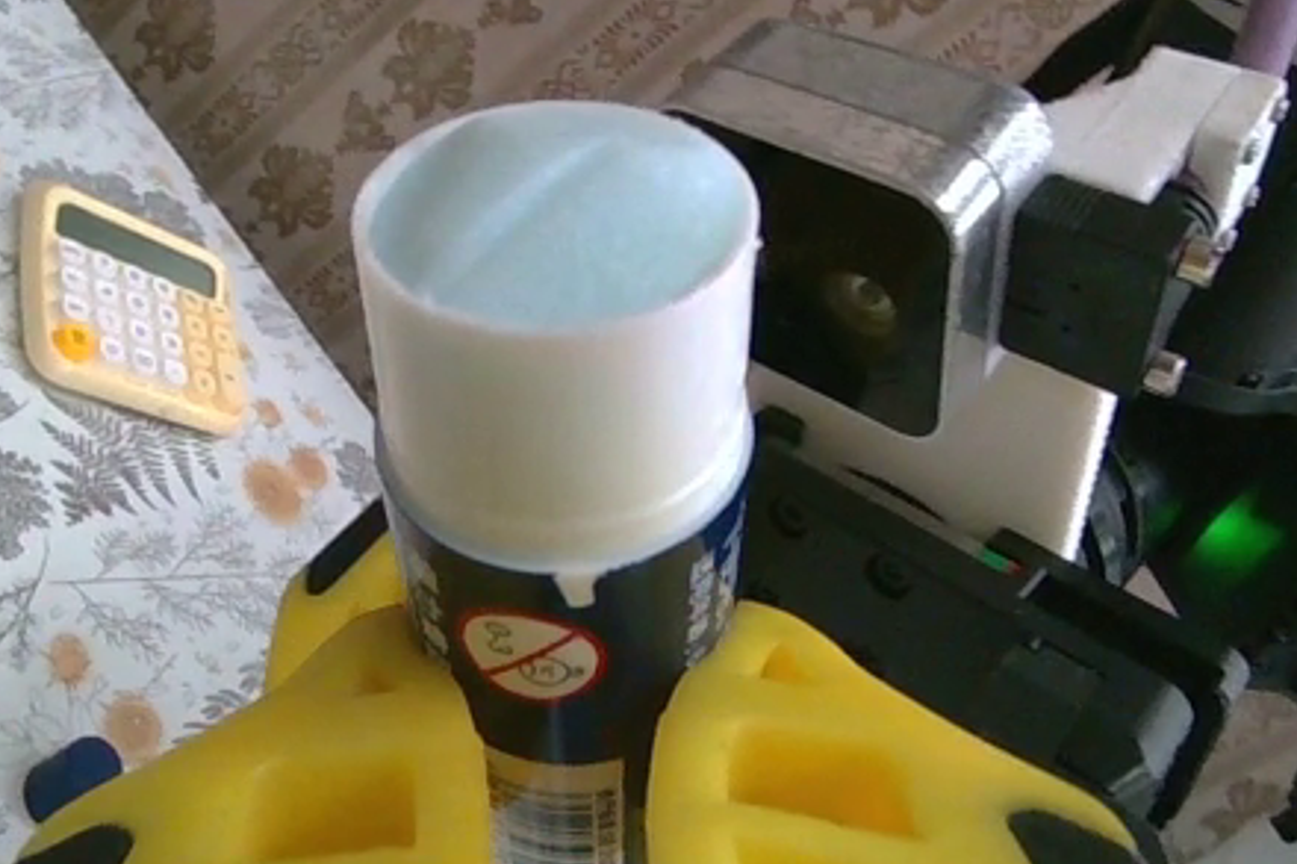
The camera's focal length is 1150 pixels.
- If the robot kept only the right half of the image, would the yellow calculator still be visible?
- No.
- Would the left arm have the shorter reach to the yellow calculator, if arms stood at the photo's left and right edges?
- Yes.
